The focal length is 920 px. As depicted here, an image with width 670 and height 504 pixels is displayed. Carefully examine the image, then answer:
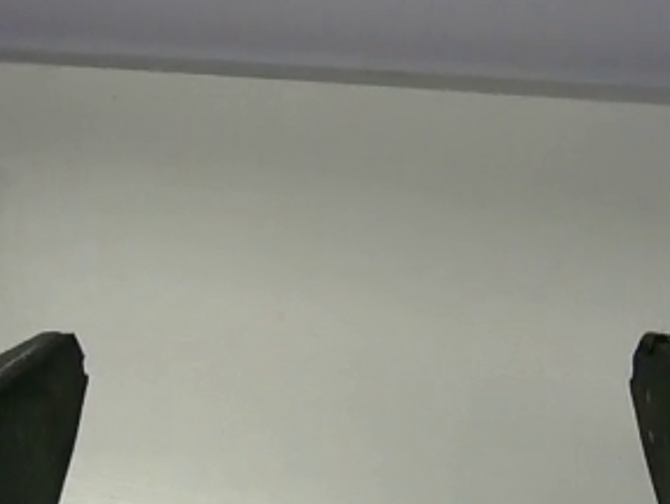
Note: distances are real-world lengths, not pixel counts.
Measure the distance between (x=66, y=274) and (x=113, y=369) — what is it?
88mm

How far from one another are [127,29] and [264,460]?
0.405 meters

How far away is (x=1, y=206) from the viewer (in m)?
0.667

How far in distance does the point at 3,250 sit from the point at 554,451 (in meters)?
0.392

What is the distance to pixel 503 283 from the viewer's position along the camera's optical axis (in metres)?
0.577

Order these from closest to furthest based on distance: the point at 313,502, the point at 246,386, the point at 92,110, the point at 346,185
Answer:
the point at 313,502 → the point at 246,386 → the point at 346,185 → the point at 92,110

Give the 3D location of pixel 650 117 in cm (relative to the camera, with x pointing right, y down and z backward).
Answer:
(22.5, -9.6, -65.0)

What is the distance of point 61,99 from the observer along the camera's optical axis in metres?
0.734

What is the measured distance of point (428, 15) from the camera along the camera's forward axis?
0.678 m

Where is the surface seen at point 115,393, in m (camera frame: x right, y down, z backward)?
(-0.132, 0.085, -0.561)

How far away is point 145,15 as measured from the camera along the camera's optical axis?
0.739m

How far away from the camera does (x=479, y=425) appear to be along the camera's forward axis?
0.520 m

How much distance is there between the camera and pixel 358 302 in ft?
1.905

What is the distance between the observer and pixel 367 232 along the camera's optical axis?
615 millimetres

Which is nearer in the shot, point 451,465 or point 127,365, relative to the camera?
point 451,465

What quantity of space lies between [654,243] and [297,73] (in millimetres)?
309

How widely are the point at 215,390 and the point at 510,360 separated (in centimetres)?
17.6

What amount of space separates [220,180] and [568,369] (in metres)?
0.277

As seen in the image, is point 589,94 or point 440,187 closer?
point 440,187

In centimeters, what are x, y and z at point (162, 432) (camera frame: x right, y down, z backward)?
(-10.0, 10.5, -54.0)

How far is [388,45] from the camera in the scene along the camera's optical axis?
0.708 meters

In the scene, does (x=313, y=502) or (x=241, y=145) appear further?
(x=241, y=145)

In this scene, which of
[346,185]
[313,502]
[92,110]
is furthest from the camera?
[92,110]
